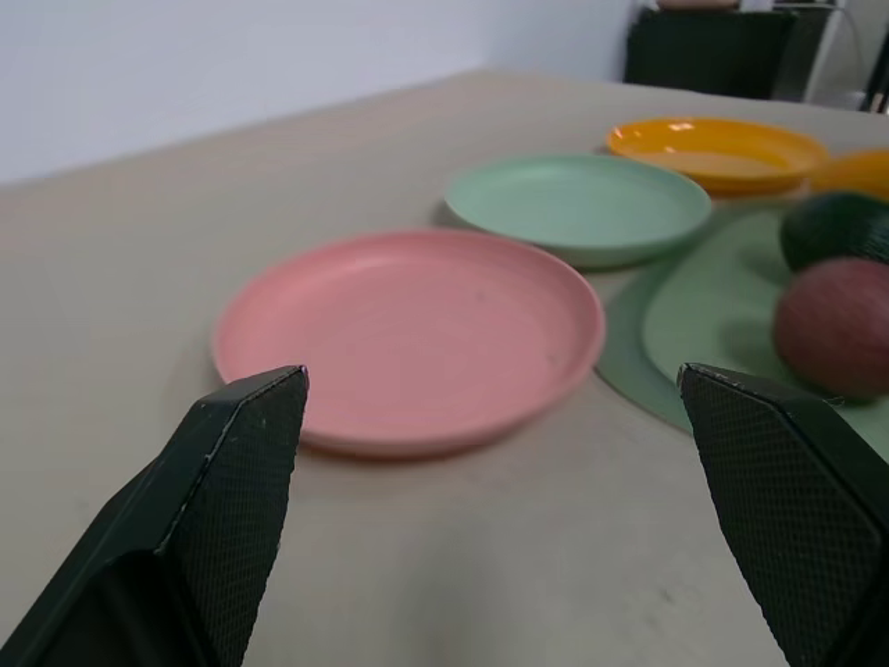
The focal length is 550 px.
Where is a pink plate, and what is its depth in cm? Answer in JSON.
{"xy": [436, 339], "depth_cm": 28.1}
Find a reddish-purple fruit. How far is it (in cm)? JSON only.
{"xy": [831, 318], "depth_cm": 22.0}
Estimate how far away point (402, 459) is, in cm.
21.5
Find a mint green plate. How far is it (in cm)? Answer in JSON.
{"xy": [643, 198], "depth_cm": 42.3}
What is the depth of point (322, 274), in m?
0.328
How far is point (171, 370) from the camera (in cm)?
26.3
